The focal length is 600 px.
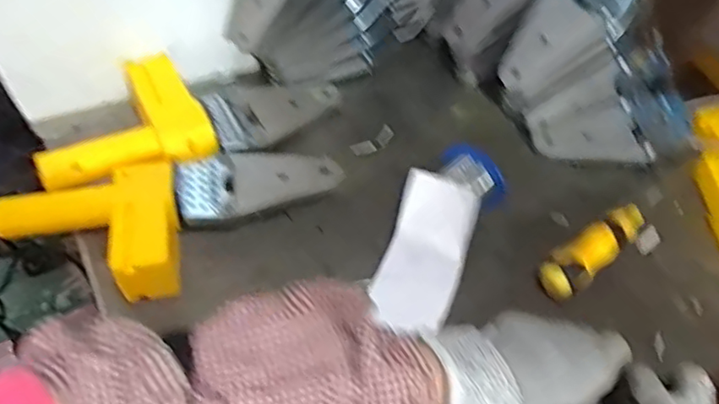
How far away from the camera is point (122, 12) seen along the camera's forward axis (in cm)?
55.1

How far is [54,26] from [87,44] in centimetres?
3.6

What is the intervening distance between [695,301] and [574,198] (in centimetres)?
12.8

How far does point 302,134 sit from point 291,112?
2.3cm

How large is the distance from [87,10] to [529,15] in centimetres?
40.3

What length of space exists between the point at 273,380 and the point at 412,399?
0.243 feet

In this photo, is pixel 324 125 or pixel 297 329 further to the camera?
pixel 324 125

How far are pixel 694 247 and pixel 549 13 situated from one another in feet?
0.798

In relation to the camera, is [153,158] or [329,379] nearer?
[329,379]

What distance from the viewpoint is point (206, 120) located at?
0.534 m

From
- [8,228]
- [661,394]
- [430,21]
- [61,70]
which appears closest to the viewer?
[661,394]

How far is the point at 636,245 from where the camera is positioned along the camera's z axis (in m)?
0.520

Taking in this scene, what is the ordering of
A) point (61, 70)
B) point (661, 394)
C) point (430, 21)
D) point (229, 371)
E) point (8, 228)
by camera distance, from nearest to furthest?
point (229, 371) < point (661, 394) < point (8, 228) < point (61, 70) < point (430, 21)

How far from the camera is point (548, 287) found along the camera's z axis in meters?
0.479

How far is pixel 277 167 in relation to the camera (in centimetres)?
52.0

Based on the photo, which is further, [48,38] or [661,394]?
[48,38]

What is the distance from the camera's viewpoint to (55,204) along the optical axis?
48.5 centimetres

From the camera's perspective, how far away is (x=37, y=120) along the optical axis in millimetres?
563

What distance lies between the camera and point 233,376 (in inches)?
11.94

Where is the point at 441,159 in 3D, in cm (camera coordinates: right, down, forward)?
(7.1, -3.7, 52.3)

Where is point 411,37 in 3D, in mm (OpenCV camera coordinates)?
(55, -176, 643)

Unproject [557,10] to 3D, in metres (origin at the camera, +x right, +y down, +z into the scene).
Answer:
(0.180, -0.175, 0.552)

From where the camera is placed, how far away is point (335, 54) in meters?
0.604
